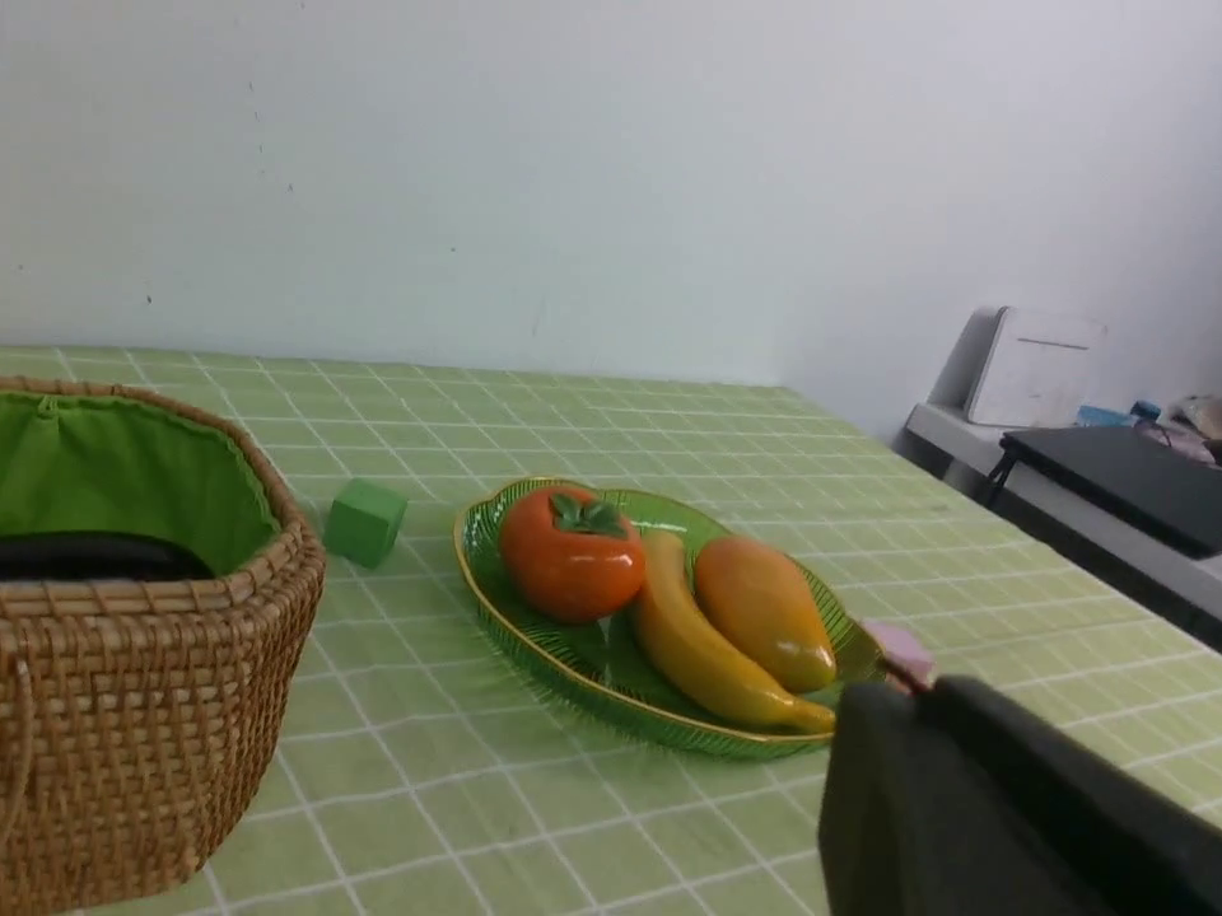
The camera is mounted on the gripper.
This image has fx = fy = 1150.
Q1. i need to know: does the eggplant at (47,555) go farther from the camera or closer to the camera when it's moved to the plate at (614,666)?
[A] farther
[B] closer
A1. A

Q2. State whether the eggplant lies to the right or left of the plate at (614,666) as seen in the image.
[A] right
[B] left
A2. B

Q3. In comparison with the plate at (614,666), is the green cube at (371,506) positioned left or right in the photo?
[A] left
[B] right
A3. A

